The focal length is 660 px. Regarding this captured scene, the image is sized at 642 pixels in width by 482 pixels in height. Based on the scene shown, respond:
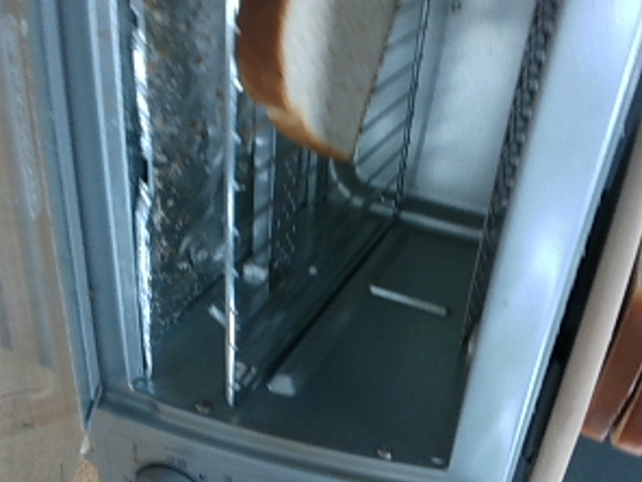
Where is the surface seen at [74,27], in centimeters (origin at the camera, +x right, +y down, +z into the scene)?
(-8.0, -6.9, 21.6)

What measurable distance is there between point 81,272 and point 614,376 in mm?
218

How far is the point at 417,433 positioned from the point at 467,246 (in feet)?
0.55

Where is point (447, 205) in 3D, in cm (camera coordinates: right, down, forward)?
(8.7, -2.5, 45.4)

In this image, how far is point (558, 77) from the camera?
18.3cm

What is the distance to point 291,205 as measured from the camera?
1.196ft

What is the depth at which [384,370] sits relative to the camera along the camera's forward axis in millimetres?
316

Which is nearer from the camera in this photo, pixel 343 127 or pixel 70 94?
pixel 70 94

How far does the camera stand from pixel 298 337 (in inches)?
13.03

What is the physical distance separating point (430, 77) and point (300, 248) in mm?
139

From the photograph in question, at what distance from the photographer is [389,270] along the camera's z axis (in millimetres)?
390

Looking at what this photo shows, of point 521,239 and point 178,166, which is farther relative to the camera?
point 178,166

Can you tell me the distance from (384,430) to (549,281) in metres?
0.11

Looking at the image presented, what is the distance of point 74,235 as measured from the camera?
252mm

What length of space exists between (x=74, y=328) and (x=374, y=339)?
0.14 meters

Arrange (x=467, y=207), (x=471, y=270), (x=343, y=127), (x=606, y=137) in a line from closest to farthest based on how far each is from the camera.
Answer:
(x=606, y=137) → (x=343, y=127) → (x=471, y=270) → (x=467, y=207)

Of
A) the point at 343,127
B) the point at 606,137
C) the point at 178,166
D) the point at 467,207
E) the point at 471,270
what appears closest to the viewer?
the point at 606,137

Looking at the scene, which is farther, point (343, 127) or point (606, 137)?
point (343, 127)

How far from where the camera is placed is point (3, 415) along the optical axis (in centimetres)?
34.5

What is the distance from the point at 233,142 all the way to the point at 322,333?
0.479 ft

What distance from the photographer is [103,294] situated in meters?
0.27

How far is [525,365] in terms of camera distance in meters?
0.23

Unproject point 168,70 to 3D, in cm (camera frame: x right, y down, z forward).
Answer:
(-6.5, -7.2, 28.1)
